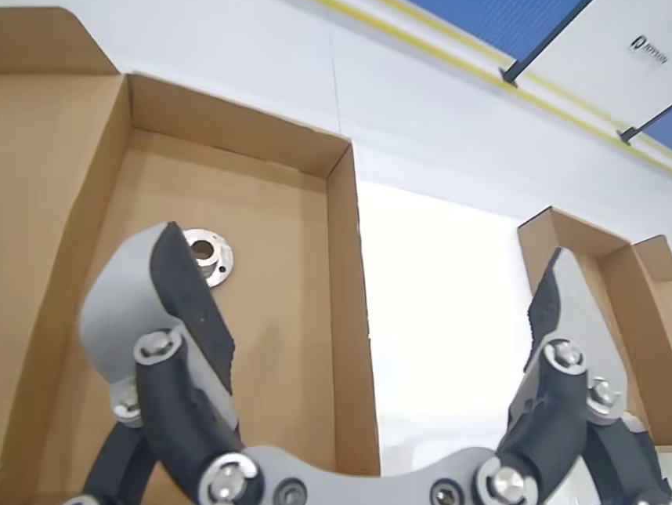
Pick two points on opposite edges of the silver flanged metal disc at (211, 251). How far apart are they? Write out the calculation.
True size ≈ 5.1 cm
Opposite edges: (201, 229), (225, 279)
Apparent size = √((225 - 201)² + (279 - 229)²) = 55 px
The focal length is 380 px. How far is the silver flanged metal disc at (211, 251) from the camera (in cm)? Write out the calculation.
Depth = focal length × true size / apparent size = 380 × 5.1 / 55 = 35.2 cm
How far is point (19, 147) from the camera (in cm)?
26.0
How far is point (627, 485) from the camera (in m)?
0.069
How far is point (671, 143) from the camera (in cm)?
318.2
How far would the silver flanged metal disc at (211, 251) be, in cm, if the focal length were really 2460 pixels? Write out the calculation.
Depth = focal length × true size / apparent size = 2460 × 5.1 / 55 = 228.1 cm
